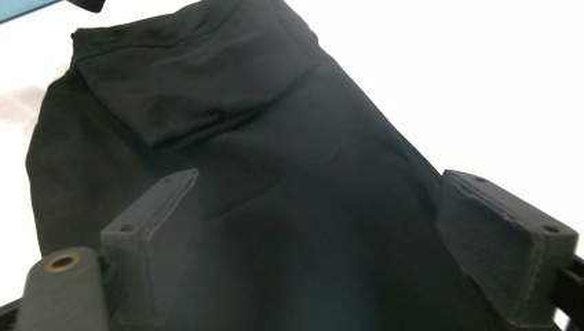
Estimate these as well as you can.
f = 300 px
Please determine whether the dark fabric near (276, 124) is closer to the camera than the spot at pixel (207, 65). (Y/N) Y
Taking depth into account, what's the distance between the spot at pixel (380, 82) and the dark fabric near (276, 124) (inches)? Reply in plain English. The estimated distance from the dark fabric near (276, 124) to the spot at pixel (380, 82) is 3.4 in.
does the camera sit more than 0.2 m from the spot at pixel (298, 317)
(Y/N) N
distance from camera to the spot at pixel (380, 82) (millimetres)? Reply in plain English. From the viewpoint of this photo, the spot at pixel (380, 82) is 219 mm away.
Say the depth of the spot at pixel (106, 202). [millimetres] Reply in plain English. The spot at pixel (106, 202) lies at roughly 166 mm from the camera.
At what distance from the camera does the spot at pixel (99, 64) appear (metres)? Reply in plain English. From the lens, the spot at pixel (99, 64) is about 0.237 m away.
